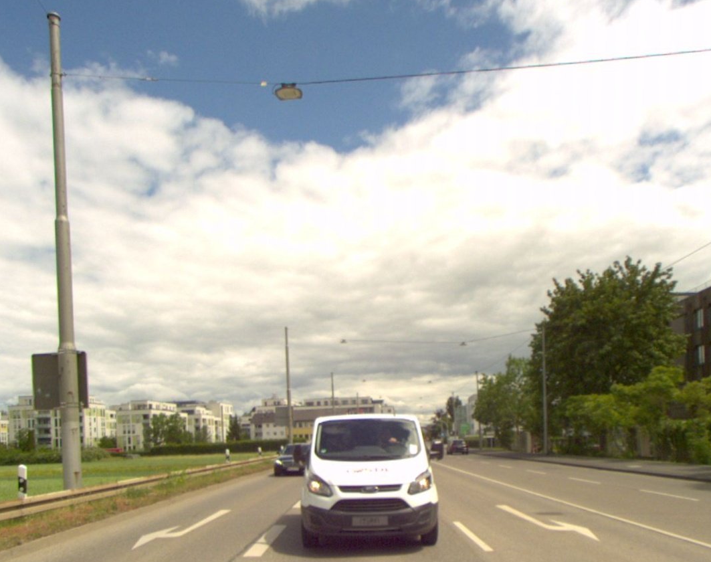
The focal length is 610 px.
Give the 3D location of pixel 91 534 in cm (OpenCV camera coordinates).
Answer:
(-466, 442, 1001)

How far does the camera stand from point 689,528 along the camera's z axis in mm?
10164

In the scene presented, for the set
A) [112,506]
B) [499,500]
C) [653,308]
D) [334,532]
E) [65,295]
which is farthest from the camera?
[653,308]

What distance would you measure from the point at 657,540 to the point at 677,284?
41631 millimetres

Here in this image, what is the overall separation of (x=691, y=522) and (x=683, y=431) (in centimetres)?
2347

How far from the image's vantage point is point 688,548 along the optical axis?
817 centimetres

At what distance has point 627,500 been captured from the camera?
14.5 meters

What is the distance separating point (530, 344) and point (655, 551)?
4925 centimetres

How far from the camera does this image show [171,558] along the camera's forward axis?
809 cm

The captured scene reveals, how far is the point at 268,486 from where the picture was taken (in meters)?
21.0

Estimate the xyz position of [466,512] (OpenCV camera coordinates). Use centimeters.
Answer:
(249, 506, 1265)

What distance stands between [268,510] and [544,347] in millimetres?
45198

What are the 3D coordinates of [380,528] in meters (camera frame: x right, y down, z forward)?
(0.35, 3.30, 7.67)

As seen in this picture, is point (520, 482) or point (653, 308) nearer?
point (520, 482)

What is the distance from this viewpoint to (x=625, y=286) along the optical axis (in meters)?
47.6

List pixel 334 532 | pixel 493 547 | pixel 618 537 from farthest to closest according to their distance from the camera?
pixel 618 537 → pixel 493 547 → pixel 334 532

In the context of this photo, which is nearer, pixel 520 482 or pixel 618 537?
pixel 618 537

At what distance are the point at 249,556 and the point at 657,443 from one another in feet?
97.3

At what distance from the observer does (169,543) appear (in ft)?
30.7

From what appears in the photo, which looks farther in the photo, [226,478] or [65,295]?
[226,478]

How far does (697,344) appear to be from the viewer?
51.5 metres

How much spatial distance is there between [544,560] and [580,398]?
1429 inches

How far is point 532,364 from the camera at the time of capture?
56.0 meters
